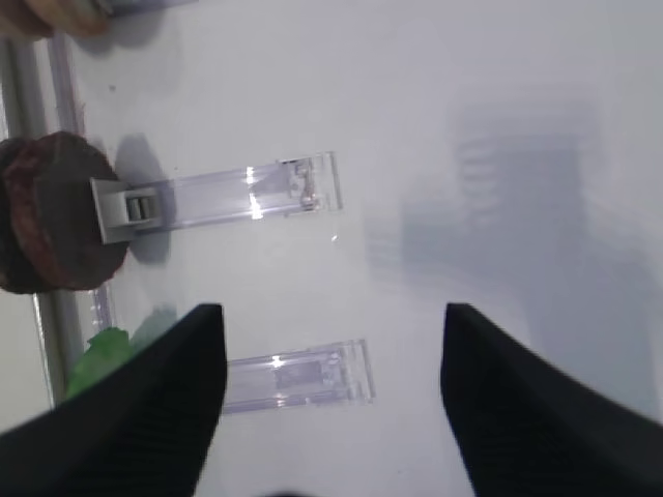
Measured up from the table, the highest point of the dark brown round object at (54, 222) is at 95 mm.
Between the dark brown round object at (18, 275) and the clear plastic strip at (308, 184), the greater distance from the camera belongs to the clear plastic strip.
